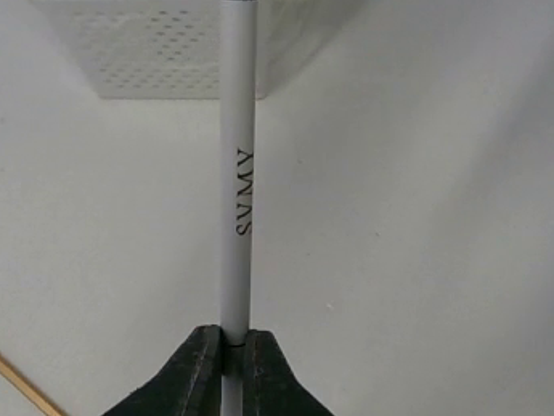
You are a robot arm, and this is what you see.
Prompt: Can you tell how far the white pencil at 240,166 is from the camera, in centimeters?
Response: 12.6

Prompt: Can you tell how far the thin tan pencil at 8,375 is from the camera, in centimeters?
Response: 36.5

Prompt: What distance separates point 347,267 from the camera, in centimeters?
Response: 37.6

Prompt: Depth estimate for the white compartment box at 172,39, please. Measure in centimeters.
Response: 37.4

